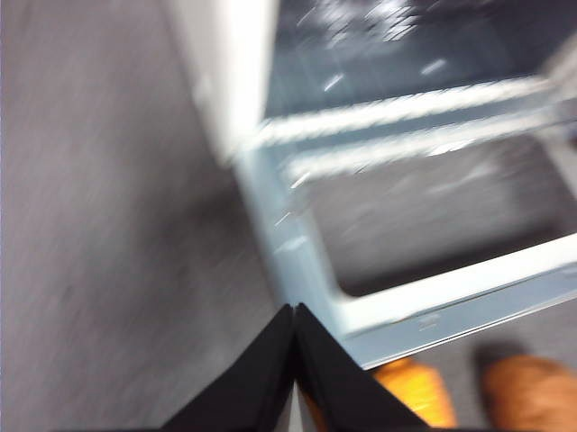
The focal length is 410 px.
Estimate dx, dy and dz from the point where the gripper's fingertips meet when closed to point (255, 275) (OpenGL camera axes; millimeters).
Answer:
(-29, -13, -167)

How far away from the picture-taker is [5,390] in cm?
24.1

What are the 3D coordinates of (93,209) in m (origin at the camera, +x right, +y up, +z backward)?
(-0.142, 0.005, -0.289)

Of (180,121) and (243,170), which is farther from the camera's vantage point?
(180,121)

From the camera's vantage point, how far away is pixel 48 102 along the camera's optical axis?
313 mm

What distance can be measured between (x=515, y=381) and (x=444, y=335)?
5.9 centimetres

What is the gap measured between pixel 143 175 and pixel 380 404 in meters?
0.274

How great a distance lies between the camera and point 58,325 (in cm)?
25.8

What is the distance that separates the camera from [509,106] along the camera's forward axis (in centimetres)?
35.4

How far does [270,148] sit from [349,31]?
0.155 m

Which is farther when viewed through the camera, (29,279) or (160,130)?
(160,130)

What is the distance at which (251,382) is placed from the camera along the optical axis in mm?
80

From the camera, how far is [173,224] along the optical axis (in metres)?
0.295

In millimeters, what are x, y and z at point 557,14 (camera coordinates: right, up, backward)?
(202, 156, -314)

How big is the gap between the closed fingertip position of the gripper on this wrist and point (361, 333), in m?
0.134

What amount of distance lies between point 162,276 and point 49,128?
0.472 ft

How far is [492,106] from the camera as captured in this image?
1.143 feet

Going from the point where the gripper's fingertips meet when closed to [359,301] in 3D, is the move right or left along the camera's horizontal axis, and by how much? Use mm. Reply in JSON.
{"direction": "right", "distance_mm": 39}

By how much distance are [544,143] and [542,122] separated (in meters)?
0.023

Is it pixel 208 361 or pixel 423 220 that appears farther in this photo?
pixel 423 220

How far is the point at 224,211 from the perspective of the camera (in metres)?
0.305

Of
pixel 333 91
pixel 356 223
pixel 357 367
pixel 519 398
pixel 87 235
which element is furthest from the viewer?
pixel 333 91

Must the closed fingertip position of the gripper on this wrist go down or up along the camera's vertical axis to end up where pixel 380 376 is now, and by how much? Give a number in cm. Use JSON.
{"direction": "down", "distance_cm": 6.5}

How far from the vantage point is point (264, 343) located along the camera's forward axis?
9.7 cm

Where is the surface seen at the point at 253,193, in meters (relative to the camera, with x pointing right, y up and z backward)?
(-0.029, 0.016, -0.282)

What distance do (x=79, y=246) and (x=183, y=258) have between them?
6.9 cm

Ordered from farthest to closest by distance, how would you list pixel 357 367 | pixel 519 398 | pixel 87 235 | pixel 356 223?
pixel 356 223 > pixel 87 235 > pixel 519 398 > pixel 357 367
